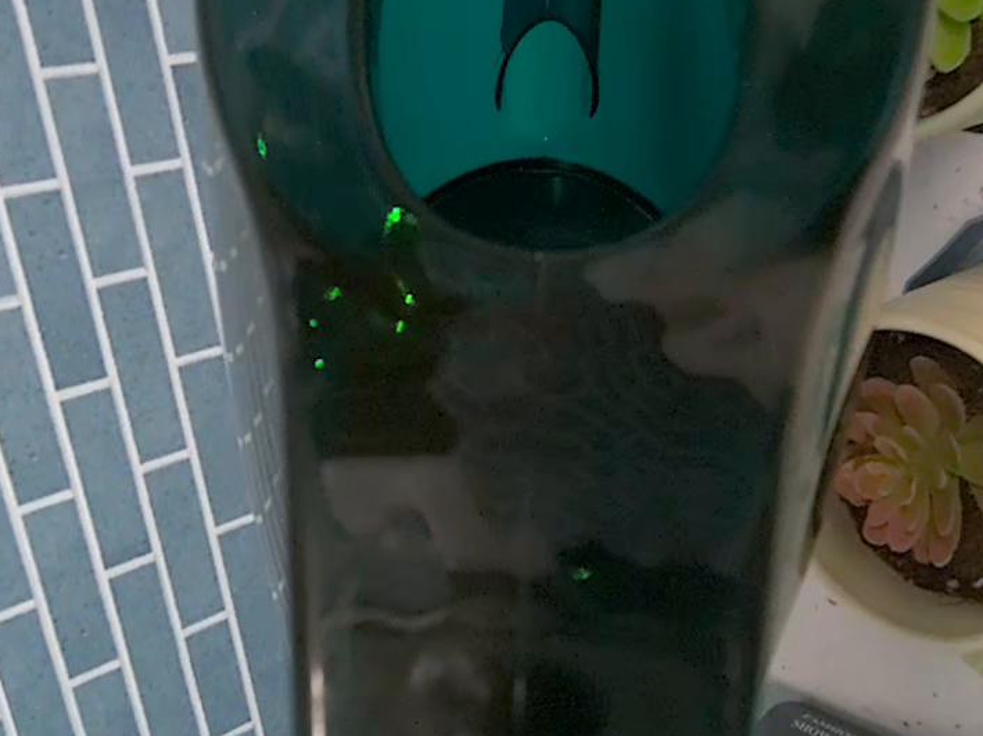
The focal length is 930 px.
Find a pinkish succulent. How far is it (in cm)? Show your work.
Pixel: (922, 453)
Edge pixels: (916, 556), (947, 375)
Size in pixels = √((947 − 916)² + (556 − 375)²) = 184 px
Physical size ≈ 6.1 cm
Depth = focal length × physical size ÷ size in pixels = 930 × 6.1 ÷ 184 = 30.8 cm
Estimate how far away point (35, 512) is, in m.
0.596
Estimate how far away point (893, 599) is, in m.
0.322
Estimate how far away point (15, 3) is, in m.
0.560
